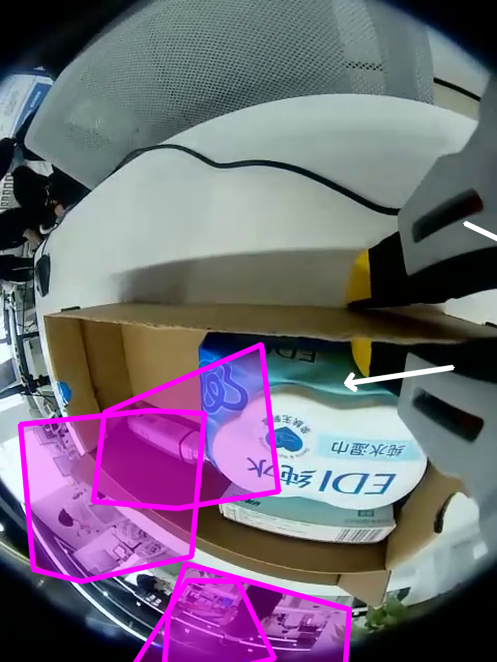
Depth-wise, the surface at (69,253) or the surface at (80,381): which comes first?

The surface at (80,381)

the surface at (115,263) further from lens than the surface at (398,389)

Yes

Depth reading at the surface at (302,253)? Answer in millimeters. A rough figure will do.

125 mm

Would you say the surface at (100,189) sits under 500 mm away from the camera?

Yes

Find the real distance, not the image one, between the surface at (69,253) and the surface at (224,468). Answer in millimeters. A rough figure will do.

381 mm

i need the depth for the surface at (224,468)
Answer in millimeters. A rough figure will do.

98 mm

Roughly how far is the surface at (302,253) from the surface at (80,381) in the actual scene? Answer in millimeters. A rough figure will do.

218 mm

